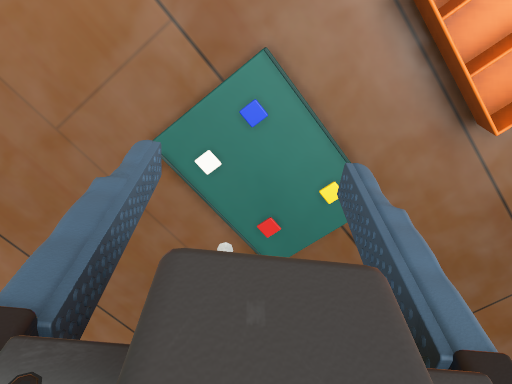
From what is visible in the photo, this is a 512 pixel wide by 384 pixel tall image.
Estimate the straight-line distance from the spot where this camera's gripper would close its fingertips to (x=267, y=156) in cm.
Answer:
16.5

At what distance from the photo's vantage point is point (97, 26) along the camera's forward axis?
0.935 ft

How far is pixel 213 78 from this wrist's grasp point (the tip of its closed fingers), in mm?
162

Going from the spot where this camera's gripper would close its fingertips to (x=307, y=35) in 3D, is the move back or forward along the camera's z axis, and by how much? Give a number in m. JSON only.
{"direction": "forward", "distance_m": 0.120}

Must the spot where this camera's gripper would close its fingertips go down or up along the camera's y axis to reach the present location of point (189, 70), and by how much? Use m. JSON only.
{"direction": "up", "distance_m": 0.088}

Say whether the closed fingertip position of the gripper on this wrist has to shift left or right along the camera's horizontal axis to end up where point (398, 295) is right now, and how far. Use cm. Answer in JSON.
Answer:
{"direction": "right", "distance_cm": 4.1}

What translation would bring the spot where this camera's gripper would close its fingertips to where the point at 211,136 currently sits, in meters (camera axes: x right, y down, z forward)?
(-0.037, -0.038, 0.154)

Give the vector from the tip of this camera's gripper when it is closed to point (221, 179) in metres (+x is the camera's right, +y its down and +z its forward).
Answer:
(-0.030, -0.001, 0.175)

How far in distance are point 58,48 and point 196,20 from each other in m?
0.112

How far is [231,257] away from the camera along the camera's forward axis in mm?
49

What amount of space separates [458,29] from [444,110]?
0.064 meters

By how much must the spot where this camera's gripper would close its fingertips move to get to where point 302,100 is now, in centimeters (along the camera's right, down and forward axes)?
(4.0, -6.5, 13.7)

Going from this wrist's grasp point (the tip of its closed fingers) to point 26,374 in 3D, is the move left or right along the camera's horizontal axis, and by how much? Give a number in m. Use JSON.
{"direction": "left", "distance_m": 0.032}

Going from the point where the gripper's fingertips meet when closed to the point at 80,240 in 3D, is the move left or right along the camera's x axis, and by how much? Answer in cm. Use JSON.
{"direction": "left", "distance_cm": 4.4}

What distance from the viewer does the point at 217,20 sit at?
0.283 metres

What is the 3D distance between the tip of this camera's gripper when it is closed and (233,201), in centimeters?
18.9

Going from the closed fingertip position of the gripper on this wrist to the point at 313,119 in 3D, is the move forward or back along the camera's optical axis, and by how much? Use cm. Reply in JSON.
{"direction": "forward", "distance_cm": 14.7}

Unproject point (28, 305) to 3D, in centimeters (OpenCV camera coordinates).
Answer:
(-4.7, 2.4, 7.7)

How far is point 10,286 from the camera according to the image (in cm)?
8.1

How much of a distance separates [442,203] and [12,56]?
400 millimetres
